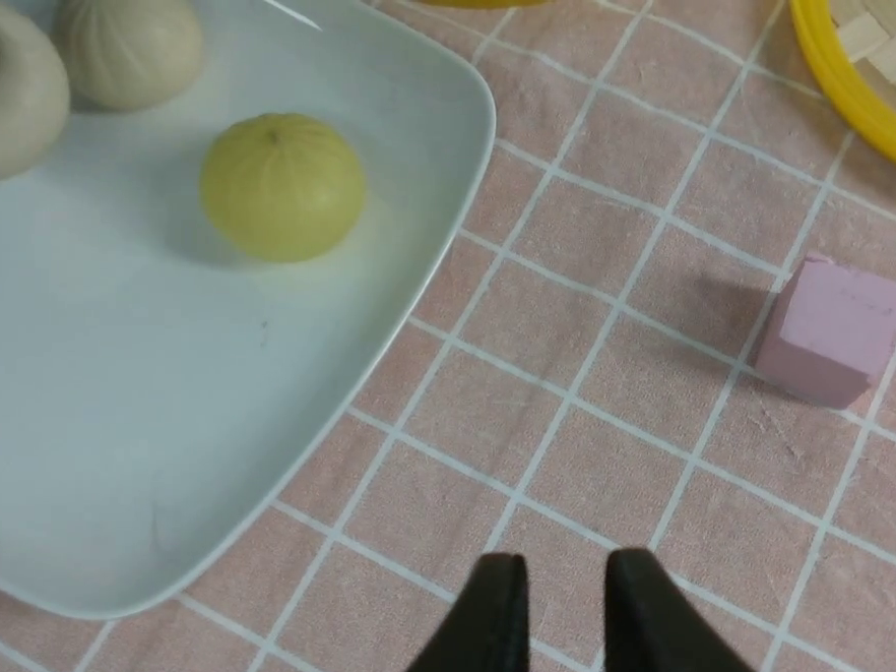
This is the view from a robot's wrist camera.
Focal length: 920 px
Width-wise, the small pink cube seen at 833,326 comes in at 4 centimeters.
